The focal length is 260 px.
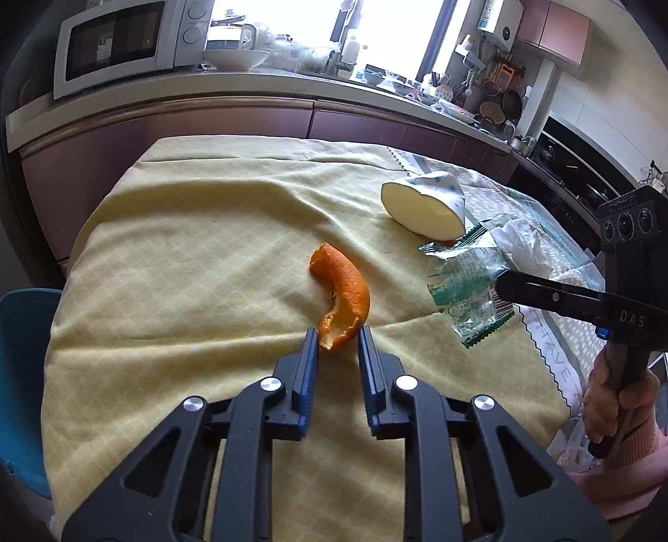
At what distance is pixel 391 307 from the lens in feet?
0.54

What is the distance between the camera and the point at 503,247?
26.9 cm

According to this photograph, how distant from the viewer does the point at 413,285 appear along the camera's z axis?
183 millimetres

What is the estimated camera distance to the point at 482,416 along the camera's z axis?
0.194 ft

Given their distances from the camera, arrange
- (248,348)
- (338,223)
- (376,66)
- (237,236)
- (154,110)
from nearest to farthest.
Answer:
(248,348) < (237,236) < (338,223) < (154,110) < (376,66)

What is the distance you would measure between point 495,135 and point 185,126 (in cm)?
183.2

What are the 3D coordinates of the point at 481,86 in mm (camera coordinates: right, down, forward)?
(1101, -1401, 1347)

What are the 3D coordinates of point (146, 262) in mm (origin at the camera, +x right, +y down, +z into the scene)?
(-124, -5, 135)

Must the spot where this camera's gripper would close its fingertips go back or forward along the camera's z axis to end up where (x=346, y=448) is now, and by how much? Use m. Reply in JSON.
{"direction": "back", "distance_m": 0.034}

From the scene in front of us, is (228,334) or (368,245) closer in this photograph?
(228,334)

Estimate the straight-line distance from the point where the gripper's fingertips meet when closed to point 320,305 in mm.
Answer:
25

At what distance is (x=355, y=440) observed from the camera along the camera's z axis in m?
0.10

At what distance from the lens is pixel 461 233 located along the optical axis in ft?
0.70

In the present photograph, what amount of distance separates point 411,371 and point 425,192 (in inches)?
6.32

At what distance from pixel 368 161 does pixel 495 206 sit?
26.1 cm

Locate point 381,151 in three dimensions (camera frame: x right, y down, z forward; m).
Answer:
(0.072, -0.189, 0.379)

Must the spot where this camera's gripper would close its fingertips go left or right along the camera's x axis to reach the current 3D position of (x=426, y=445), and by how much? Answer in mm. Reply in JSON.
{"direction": "right", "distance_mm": 23}

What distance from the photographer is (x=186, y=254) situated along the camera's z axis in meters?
0.15

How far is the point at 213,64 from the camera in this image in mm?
434

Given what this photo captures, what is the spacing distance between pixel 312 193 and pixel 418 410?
19.7 centimetres

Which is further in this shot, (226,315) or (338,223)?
(338,223)

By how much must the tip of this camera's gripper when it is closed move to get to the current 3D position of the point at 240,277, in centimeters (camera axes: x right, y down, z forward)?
(-5.8, -3.0, 1.8)

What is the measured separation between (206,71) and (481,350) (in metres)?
0.66

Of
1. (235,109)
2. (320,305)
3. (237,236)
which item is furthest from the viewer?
(235,109)

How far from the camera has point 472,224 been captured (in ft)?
1.00

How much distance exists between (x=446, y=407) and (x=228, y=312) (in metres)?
0.11

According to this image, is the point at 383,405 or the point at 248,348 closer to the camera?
the point at 383,405
